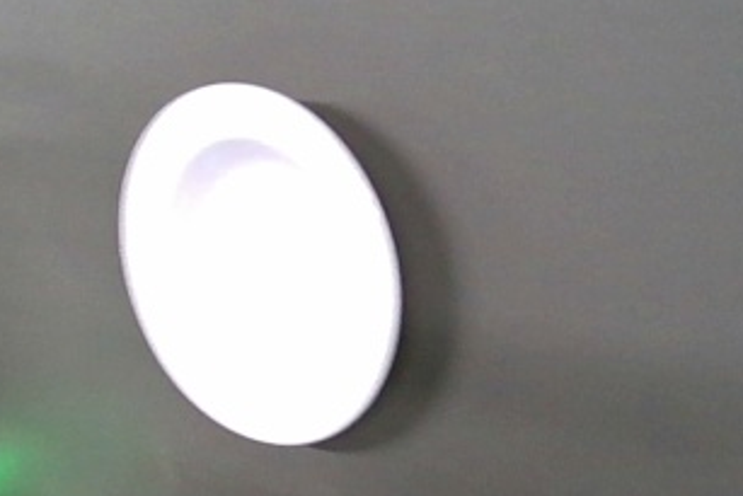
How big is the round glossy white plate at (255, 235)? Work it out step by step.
Real size: about 21.6 cm
Opposite edges: (201, 88), (318, 439)
Size in pixels = sqrt((318 - 201)^2 + (439 - 88)^2) = 370 px
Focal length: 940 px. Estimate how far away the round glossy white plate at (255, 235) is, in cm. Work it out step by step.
Distance = focal length * real size / size in pixels = 940 * 21.6 / 370 = 54.9 cm
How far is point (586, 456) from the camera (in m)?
0.497
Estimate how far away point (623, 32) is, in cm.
42.4
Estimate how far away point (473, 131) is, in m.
0.484
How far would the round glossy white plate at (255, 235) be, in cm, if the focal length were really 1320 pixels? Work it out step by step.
Distance = focal length * real size / size in pixels = 1320 * 21.6 / 370 = 77.1 cm
